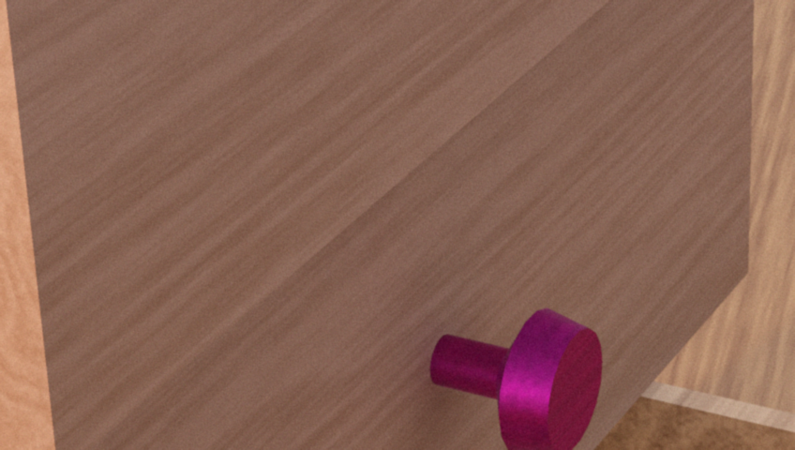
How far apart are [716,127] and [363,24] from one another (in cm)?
23.6

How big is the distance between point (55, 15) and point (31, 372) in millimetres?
48

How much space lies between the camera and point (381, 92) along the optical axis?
0.43 metres

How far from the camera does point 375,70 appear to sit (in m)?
0.43

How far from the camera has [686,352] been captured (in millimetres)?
1191

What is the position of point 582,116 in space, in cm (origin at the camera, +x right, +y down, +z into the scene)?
(3.8, -2.2, 57.7)

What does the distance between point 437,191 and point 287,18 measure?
12.3cm

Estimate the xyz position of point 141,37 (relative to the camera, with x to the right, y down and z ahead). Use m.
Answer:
(-0.034, -0.025, 0.371)

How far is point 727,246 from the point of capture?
669 mm

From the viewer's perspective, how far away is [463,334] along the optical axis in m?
0.55

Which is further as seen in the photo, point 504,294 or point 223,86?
point 504,294

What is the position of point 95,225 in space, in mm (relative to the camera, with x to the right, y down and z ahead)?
(-39, 0, 370)

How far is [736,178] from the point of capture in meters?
0.67

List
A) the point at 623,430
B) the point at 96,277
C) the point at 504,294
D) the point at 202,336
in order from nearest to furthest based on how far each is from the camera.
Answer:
1. the point at 96,277
2. the point at 202,336
3. the point at 504,294
4. the point at 623,430

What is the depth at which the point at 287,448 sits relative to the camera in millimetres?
489

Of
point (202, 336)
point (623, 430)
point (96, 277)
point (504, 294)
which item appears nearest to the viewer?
point (96, 277)

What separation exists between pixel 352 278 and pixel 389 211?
1.6 cm

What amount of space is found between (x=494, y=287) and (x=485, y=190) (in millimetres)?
23

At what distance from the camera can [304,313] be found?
485 millimetres

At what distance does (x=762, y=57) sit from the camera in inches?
57.29

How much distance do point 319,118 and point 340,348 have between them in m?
0.09

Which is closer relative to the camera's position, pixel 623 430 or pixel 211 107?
pixel 211 107
